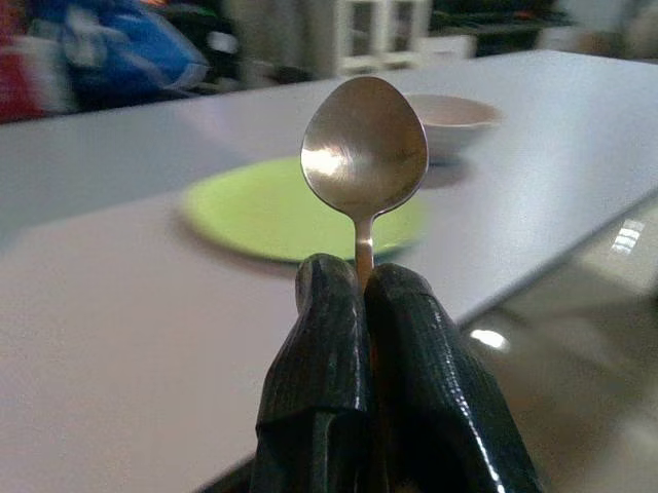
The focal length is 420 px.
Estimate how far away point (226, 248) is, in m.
0.366
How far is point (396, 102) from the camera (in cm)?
13.5
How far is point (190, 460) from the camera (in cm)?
20.5
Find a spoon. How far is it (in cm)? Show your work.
Position in the image: (365, 149)
Edges: (301, 147), (404, 202)
Span in pixels = √((404 − 301)² + (202 − 147)²) = 117 px
True span ≈ 3.8 cm
Depth = focal length × true span ÷ span in pixels = 420 × 3.8 ÷ 117 = 13.6 cm
